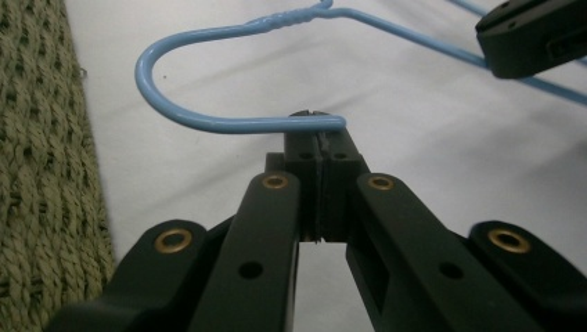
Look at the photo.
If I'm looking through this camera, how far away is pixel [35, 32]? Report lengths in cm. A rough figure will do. 15
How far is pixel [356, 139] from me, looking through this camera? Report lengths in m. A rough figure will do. 0.17
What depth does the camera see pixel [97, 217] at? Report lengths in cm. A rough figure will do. 13
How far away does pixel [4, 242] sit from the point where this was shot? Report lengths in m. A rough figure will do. 0.09
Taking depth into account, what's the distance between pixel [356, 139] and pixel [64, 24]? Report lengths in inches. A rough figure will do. 7
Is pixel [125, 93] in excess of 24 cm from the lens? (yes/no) no
